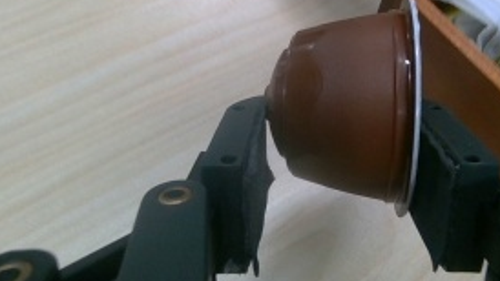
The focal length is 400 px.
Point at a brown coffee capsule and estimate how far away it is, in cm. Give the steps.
Position in the image: (347, 104)
Endpoints: (267, 106), (420, 106)
Size in pixels = 420 - 267 = 153 px
Actual size: about 3.6 cm
Depth = focal length * actual size / size in pixels = 400 * 3.6 / 153 = 9.4 cm
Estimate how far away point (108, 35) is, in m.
0.202
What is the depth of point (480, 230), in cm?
7.5
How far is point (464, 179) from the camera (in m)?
0.072
